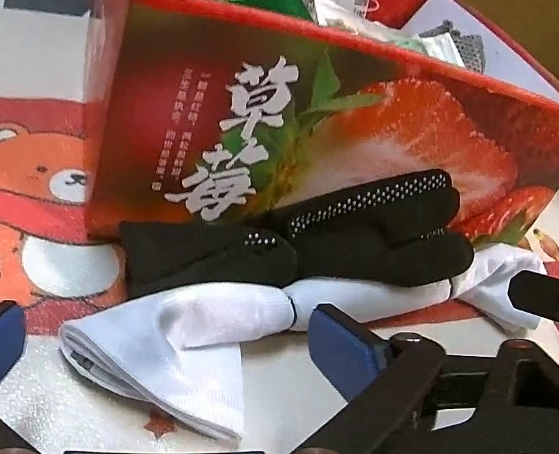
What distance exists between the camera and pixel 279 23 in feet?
0.618

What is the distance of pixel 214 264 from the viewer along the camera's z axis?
0.723 feet

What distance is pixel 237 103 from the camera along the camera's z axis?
0.208 metres

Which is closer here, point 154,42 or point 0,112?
point 154,42

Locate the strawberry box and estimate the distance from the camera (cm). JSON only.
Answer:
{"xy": [348, 143], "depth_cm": 24.1}

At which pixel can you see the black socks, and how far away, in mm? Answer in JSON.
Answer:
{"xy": [313, 239], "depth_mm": 250}

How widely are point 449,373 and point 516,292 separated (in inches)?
6.72

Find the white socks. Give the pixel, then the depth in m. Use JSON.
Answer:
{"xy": [196, 329], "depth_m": 0.202}

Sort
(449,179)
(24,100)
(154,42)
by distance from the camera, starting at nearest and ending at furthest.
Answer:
(154,42), (449,179), (24,100)

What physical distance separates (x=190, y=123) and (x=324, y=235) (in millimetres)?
87

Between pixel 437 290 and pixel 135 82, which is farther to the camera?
pixel 437 290

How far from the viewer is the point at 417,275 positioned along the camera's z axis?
0.893ft

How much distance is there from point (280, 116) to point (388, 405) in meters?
0.159

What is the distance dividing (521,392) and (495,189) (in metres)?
0.234

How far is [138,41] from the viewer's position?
177mm

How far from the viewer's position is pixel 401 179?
0.265 metres

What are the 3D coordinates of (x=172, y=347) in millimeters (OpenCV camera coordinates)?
(-39, 46, 190)

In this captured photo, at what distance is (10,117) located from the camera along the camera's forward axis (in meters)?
0.286

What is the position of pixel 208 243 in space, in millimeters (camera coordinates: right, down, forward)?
(-31, 7, 225)

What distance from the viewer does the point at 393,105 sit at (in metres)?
0.232
